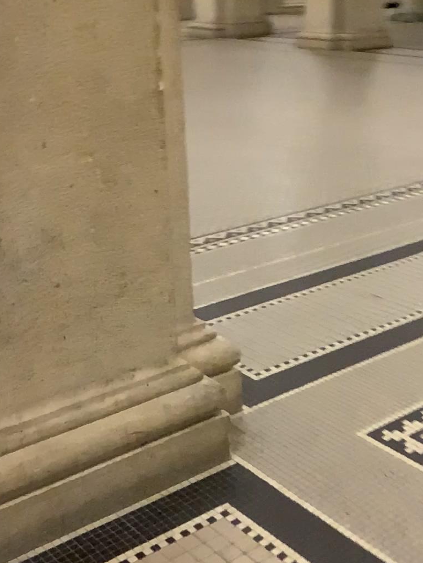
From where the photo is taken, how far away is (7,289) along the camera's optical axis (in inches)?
72.4

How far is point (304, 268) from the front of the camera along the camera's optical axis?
3.56 metres

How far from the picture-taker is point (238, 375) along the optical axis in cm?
263

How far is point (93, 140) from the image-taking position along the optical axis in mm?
1865

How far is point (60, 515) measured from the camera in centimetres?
199

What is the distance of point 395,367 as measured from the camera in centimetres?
273

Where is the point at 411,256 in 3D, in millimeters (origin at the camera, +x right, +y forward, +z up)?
(854, 3694, 109)

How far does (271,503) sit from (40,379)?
0.61 metres

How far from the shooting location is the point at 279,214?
4.25m

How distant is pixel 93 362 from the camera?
6.61ft

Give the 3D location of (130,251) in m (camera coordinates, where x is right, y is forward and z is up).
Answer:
(-0.18, 2.00, 0.07)

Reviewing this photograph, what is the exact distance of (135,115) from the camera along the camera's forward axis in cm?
190

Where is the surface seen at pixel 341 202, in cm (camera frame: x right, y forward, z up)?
(66, 444, 40)

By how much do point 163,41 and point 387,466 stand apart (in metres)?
1.16
